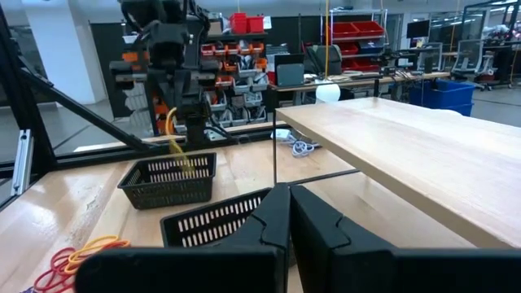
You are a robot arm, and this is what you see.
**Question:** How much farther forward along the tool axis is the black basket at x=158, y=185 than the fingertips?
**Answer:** 27.9 centimeters

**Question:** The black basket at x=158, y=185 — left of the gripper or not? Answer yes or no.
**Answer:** Yes

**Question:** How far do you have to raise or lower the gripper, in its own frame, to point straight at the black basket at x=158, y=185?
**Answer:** 15.1 centimeters down

